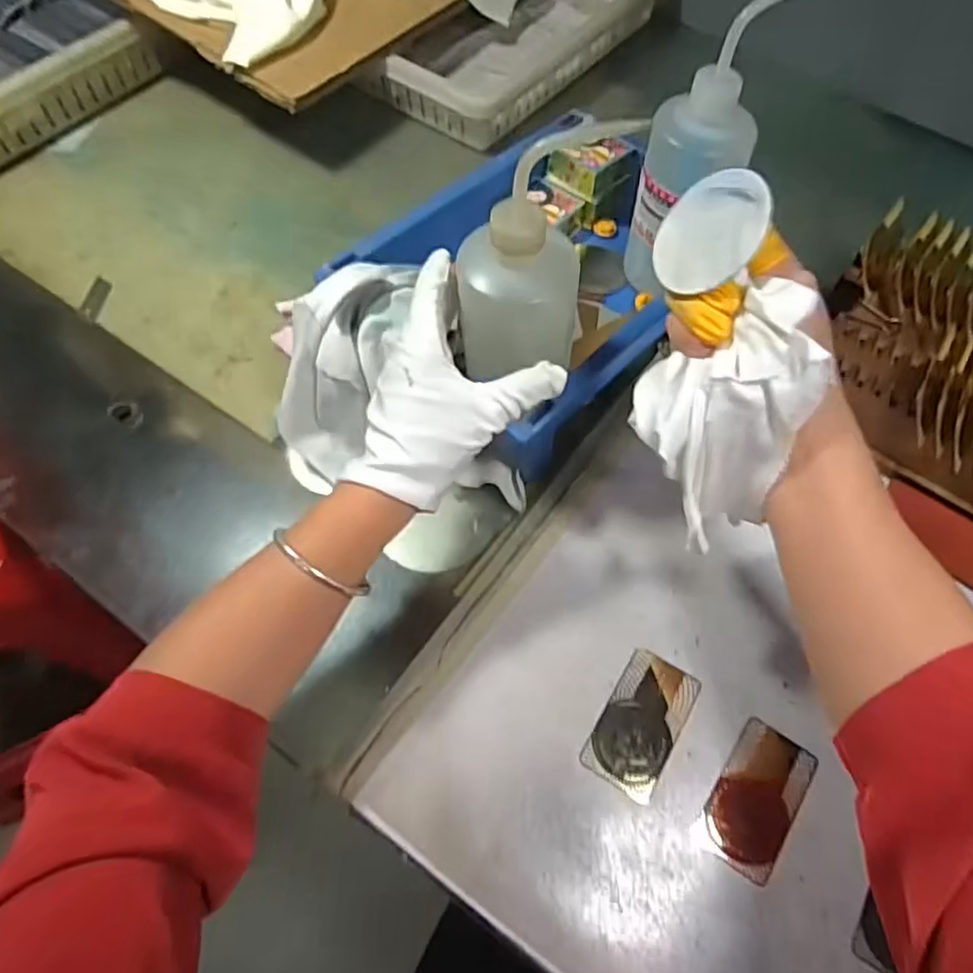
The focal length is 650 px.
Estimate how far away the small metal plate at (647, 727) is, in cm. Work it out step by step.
Endpoints: (671, 664), (612, 784)
Physical size ~ 8.6 cm
Size in pixels = sqrt((671 - 612)**2 + (784 - 664)**2) = 134 px
Depth = focal length * physical size / size in pixels = 650 * 8.6 / 134 = 41.7 cm
